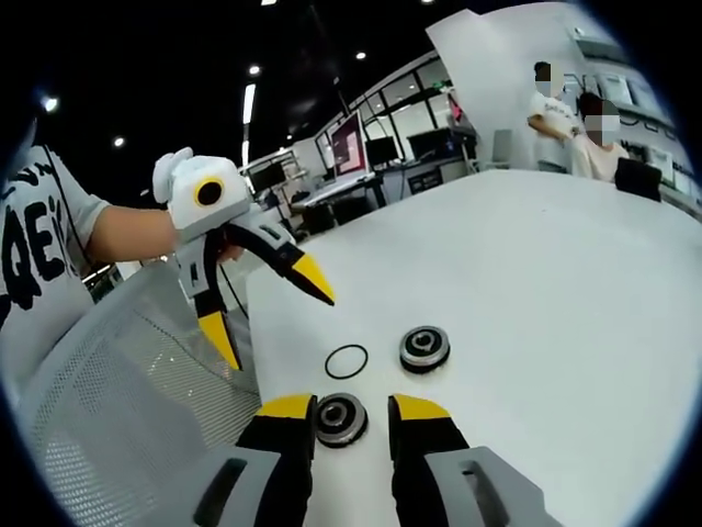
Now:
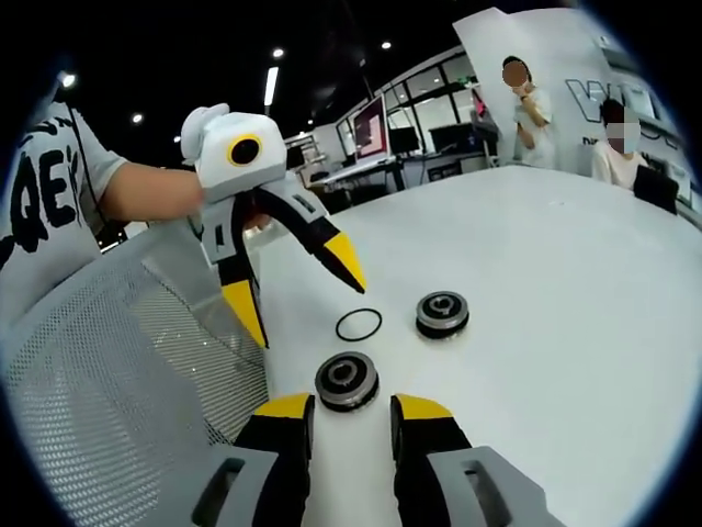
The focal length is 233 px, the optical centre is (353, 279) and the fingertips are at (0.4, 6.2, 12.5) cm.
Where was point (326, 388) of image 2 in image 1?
[320, 428]
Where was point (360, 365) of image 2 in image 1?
[349, 406]
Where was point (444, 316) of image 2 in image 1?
[426, 353]
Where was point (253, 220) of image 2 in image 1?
[227, 252]
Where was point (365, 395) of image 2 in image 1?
[357, 432]
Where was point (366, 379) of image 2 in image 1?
[356, 419]
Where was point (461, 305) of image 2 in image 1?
[441, 340]
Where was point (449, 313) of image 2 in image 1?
[430, 349]
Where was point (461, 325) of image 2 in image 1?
[443, 359]
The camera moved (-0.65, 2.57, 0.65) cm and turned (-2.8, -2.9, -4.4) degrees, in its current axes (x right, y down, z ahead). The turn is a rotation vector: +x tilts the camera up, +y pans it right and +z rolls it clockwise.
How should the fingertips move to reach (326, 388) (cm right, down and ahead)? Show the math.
Match in image 1: (320, 428)
Lens distortion: too large to triangulate
Estimated depth ≈ 13.3 cm
Right of the camera ≈ -1.7 cm
Down from the camera ≈ 6.8 cm
From the fingertips = (right, down, depth) - fingertips = (-1.7, 6.8, 13.3) - (0.4, 6.2, 12.5) = (-2.1, 0.6, 0.8) cm
Would closing now pinch that exact spot? maybe
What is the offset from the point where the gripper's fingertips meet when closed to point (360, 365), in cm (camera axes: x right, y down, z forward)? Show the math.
Match in image 1: (349, 406)
Lens distortion: too large to triangulate
Estimated depth ≈ 14.3 cm
Right of the camera ≈ 0.5 cm
Down from the camera ≈ 5.5 cm
From the fingertips = (right, down, depth) - fingertips = (0.5, 5.5, 14.3) - (0.4, 6.2, 12.5) = (0.1, -0.7, 1.8) cm
Would closing now pinch that exact spot? no
